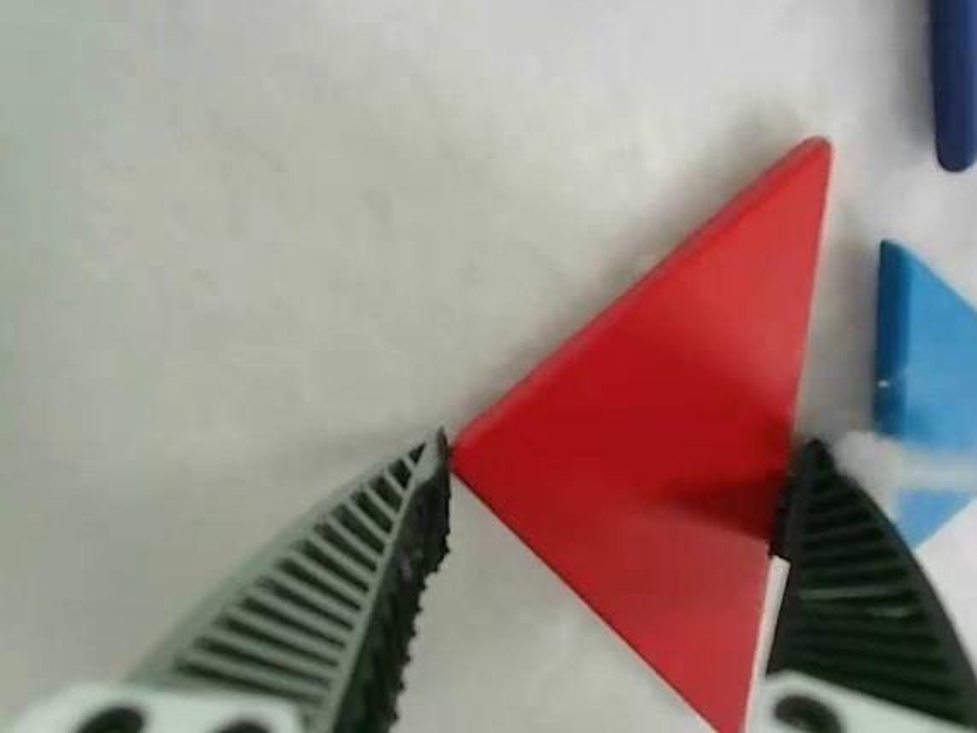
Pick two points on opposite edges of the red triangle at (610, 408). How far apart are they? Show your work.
Real span ≈ 4.1 cm
Edges: (512, 391), (791, 440)
Span in pixels = √((791 - 512)² + (440 - 391)²) = 283 px
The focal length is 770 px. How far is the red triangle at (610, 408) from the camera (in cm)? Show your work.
Distance from the camera = focal length × real span / span in pixels = 770 × 4.1 / 283 = 11.2 cm
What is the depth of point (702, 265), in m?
0.104
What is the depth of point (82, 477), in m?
0.128
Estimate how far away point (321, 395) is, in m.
0.120
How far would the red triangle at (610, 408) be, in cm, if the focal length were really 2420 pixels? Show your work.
Distance from the camera = focal length × real span / span in pixels = 2420 × 4.1 / 283 = 35.1 cm
